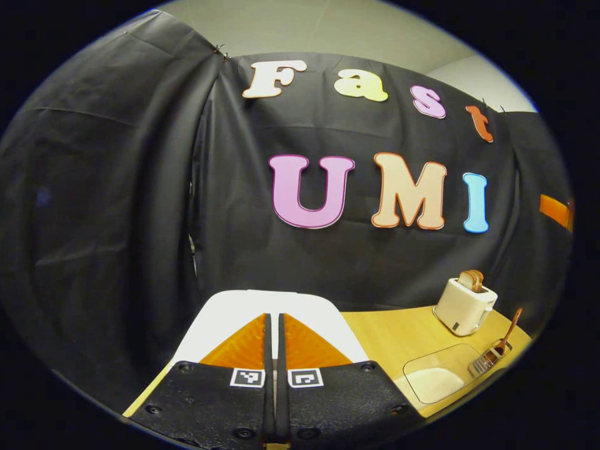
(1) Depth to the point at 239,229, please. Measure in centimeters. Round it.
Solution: I'd estimate 65 cm.
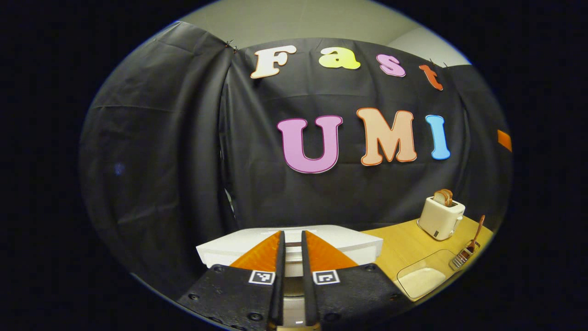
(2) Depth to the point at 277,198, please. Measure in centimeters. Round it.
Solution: I'd estimate 63 cm.
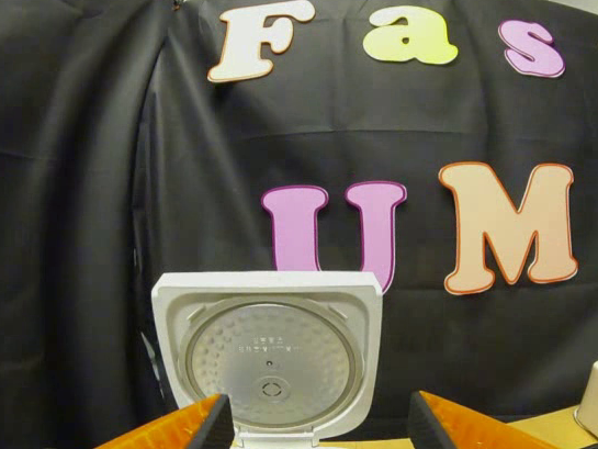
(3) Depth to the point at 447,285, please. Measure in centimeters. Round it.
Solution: I'd estimate 62 cm.
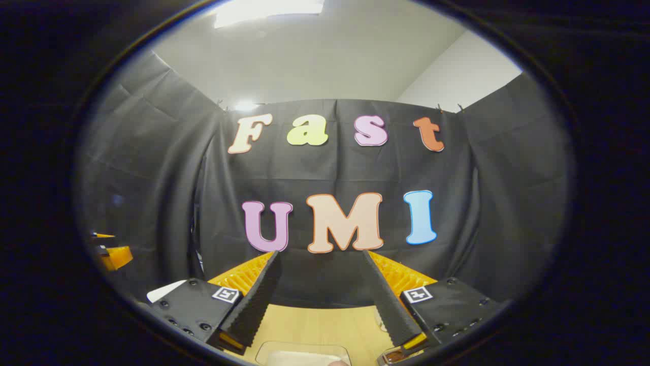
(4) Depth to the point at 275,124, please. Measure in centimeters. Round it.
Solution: I'd estimate 93 cm.
